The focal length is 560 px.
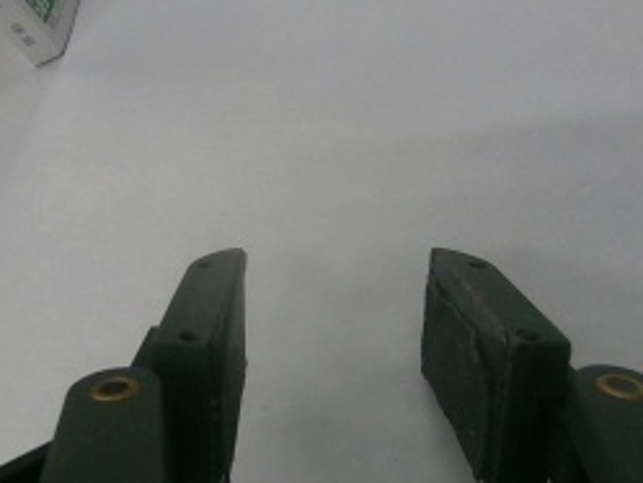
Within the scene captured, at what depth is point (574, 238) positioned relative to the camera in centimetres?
11.8

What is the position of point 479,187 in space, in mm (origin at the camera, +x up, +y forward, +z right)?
(12, 132, 36)

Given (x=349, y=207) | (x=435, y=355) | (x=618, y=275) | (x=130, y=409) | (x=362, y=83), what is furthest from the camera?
(x=362, y=83)

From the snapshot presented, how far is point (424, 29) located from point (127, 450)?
145 mm

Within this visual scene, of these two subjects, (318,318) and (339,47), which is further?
(339,47)

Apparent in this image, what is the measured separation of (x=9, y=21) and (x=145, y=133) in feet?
0.300

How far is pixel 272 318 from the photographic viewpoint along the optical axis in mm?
133

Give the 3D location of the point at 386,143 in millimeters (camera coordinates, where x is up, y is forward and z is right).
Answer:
(26, 149, 17)

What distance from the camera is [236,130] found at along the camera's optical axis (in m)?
0.173

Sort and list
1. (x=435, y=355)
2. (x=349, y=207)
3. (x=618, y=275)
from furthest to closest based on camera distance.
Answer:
(x=349, y=207) > (x=618, y=275) > (x=435, y=355)

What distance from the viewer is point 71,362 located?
0.484 feet

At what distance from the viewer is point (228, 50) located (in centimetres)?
19.5

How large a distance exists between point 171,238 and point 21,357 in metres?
0.055

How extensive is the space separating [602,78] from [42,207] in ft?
0.564

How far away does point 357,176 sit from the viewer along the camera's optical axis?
0.480ft

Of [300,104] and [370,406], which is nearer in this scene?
[370,406]

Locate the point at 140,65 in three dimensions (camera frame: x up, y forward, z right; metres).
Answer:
(0.067, 0.212, -0.069)

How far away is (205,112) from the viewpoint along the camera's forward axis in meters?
0.183

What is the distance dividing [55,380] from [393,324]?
0.305 ft

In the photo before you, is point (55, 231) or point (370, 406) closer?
point (370, 406)

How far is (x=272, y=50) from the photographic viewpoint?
18.6 centimetres

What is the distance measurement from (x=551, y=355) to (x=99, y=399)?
54 mm

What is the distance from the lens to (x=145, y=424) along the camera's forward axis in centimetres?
6.3
